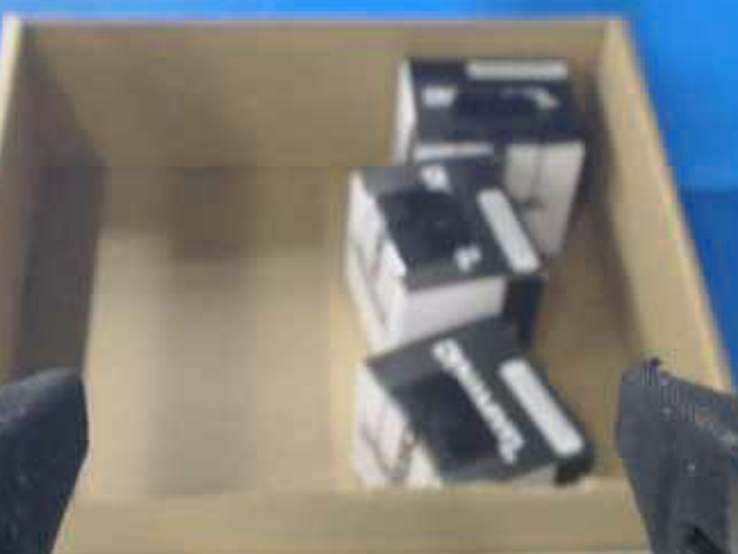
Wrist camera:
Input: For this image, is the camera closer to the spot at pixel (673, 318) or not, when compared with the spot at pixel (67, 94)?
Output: yep
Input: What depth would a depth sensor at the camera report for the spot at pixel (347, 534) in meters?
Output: 0.395 meters
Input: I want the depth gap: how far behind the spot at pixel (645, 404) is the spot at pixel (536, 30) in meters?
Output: 0.385 meters
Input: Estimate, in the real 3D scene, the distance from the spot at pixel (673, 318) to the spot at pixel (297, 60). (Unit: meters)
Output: 0.165 meters
